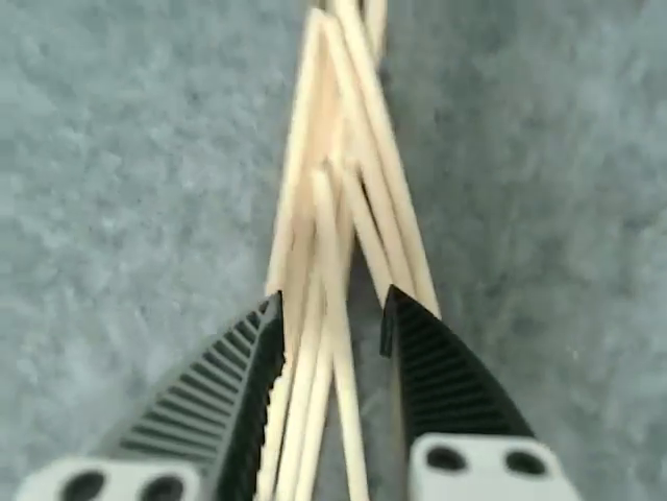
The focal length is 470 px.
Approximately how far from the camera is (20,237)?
138 millimetres

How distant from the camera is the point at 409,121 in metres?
0.13

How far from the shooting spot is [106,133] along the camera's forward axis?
13.4cm

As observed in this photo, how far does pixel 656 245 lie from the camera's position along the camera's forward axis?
0.14m

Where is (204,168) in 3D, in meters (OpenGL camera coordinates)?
(-0.036, 0.025, -0.135)

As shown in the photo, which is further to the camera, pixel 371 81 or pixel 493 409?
pixel 371 81

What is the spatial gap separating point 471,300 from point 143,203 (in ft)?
0.33

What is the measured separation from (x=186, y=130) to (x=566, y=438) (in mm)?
146

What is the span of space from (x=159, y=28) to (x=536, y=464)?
0.450ft

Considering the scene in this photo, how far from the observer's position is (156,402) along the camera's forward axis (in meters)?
0.09

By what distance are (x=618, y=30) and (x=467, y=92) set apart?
44 millimetres

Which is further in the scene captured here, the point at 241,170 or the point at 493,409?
the point at 241,170

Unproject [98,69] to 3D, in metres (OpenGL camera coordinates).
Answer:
(-0.065, 0.053, -0.132)

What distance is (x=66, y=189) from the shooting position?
0.446 feet

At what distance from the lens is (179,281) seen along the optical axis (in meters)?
0.14

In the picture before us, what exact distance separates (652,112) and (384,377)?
0.11 m

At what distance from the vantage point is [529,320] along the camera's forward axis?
0.456 feet

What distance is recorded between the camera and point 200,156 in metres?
0.14

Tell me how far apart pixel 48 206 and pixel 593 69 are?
159mm

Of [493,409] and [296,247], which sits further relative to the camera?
[296,247]

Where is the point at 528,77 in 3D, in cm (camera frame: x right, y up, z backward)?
(5.5, 5.0, -13.1)
